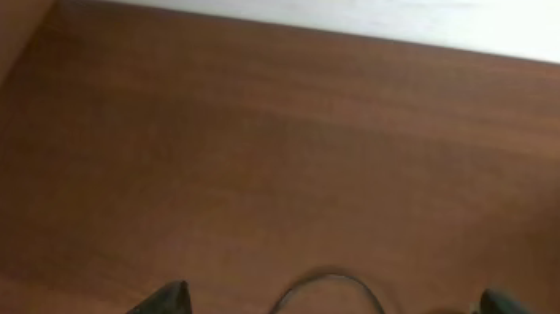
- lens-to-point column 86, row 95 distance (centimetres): 76
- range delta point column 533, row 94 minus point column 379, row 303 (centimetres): 9
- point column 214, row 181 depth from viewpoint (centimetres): 67
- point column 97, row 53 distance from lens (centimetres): 80
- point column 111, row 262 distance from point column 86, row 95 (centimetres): 26
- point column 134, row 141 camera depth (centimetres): 71
